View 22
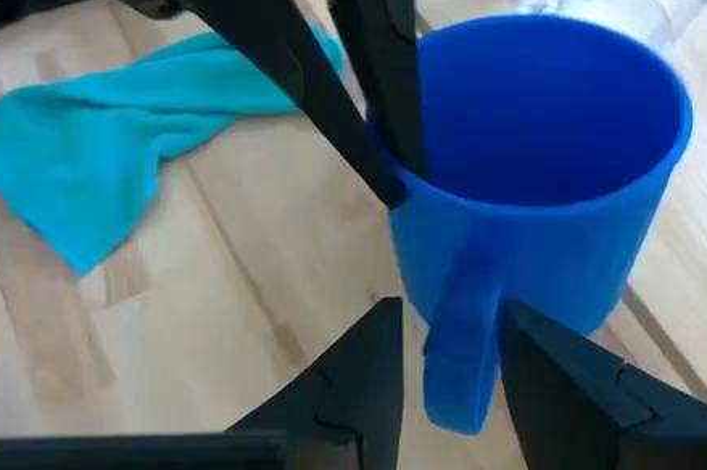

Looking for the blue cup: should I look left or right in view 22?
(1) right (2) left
(1)
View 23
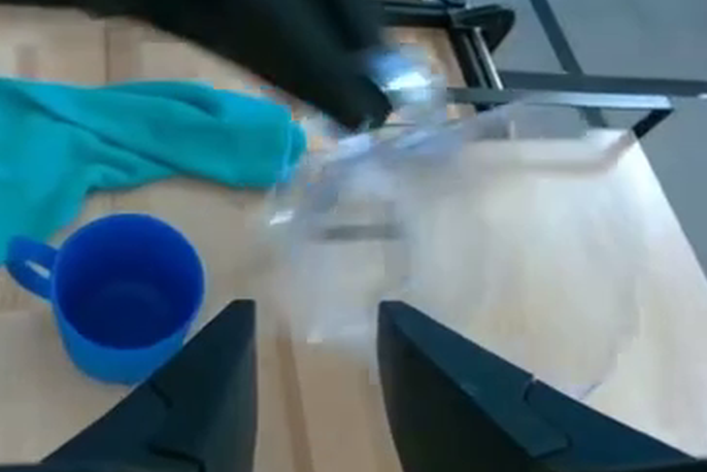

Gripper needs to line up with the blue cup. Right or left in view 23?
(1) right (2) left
(2)
